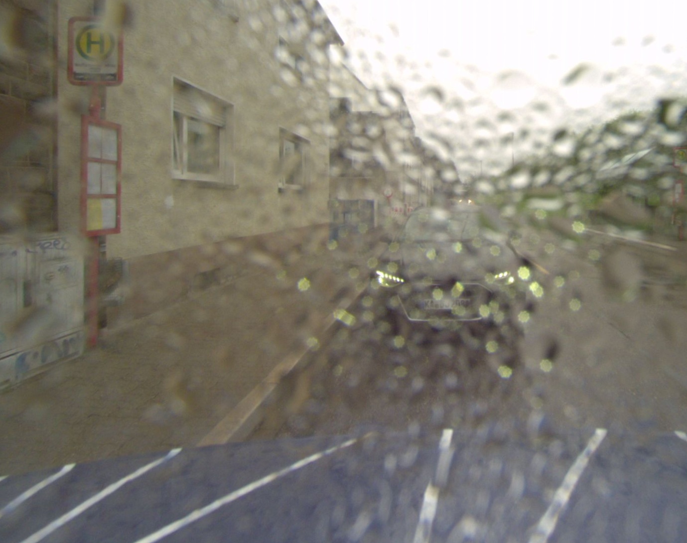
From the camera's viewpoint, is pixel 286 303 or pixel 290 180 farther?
pixel 290 180

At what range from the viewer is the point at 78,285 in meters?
4.75

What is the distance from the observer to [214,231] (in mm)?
7750

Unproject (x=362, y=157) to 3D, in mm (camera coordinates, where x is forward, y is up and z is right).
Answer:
(28807, 7275, 1375)

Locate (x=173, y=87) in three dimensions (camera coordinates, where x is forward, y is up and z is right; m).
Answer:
(6.40, 2.47, -2.16)

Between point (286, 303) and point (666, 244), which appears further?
point (666, 244)

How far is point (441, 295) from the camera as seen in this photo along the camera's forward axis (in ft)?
15.3

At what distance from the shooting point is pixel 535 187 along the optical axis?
44.1 m

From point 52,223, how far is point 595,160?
90.3 ft

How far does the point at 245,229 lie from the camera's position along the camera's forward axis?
882cm

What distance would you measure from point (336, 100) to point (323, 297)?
25.6 meters

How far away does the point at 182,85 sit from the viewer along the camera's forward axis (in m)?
6.59

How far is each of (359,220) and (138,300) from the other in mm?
14291

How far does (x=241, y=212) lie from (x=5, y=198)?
4248mm

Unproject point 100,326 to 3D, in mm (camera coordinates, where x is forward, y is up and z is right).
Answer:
(4892, -443, -2101)

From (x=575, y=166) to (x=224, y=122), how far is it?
95.3 feet

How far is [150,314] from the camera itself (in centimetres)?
634

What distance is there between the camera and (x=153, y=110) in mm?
6097

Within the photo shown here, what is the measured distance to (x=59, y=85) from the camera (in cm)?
456

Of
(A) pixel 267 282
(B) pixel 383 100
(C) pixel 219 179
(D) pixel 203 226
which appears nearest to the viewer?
(D) pixel 203 226

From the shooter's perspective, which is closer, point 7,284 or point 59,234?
point 7,284

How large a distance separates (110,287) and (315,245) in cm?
834

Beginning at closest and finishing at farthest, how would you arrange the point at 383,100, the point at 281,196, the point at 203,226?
the point at 203,226, the point at 281,196, the point at 383,100
